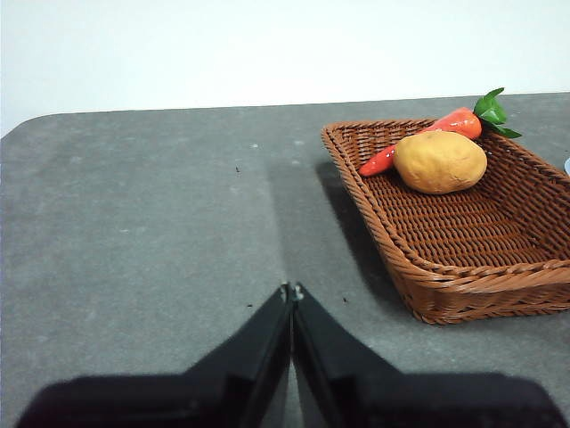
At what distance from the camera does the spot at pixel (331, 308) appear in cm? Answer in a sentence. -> From the look of it, the spot at pixel (331, 308) is 29.8 cm from the camera.
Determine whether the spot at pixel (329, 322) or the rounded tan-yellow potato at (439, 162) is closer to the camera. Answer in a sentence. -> In this photo, of the spot at pixel (329, 322) and the rounded tan-yellow potato at (439, 162), the one closer to the camera is the spot at pixel (329, 322).
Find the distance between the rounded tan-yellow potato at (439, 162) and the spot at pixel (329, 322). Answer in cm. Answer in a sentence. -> The real-world distance between the rounded tan-yellow potato at (439, 162) and the spot at pixel (329, 322) is approximately 33.3 cm.
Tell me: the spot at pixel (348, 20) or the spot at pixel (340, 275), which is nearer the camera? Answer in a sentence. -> In this photo, of the spot at pixel (348, 20) and the spot at pixel (340, 275), the one closer to the camera is the spot at pixel (340, 275).
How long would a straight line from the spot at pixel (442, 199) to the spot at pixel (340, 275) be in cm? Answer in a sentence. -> The estimated distance from the spot at pixel (340, 275) to the spot at pixel (442, 199) is 16.4 cm.
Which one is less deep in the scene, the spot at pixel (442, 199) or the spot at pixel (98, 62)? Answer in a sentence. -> Of the two, the spot at pixel (442, 199) and the spot at pixel (98, 62), the one nearest the camera is the spot at pixel (442, 199).
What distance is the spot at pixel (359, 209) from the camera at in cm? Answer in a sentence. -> The camera is separated from the spot at pixel (359, 209) by 32.1 cm.
